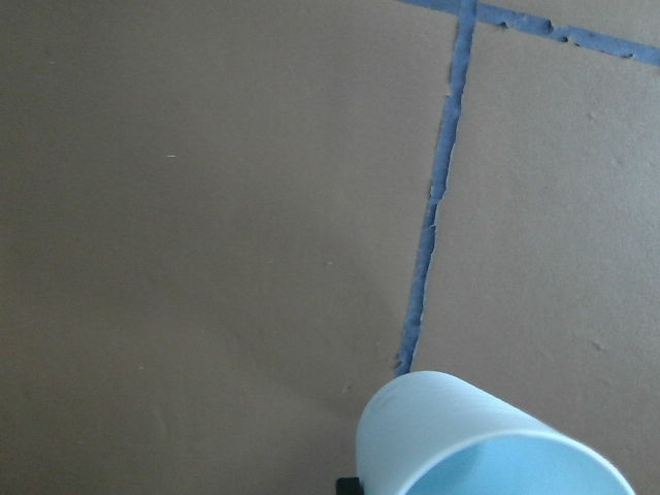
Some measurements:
What is the Euclidean distance between the surface at (439, 430) and the surface at (135, 268)? No need to be exact.
about 16 centimeters
The surface at (652, 428) further away than the surface at (439, 430)?
yes
What's the distance from my viewpoint to the surface at (368, 299)? No need to be exact.
about 25 centimeters
Camera-to-surface at (124, 292) range? No need to be exact.
about 23 centimeters
Tell me how far it is between the surface at (337, 295) and the surface at (652, 428). No need to be exact.
about 20 centimeters
For this image, determine the depth of the surface at (337, 295). No need to be exact.
about 25 centimeters
Give the 3D distance separating the surface at (368, 299) and the surface at (158, 105). No need to be exact.
about 14 centimeters
Estimate the distance between the camera and the surface at (158, 105). No need to be exact.
about 23 centimeters
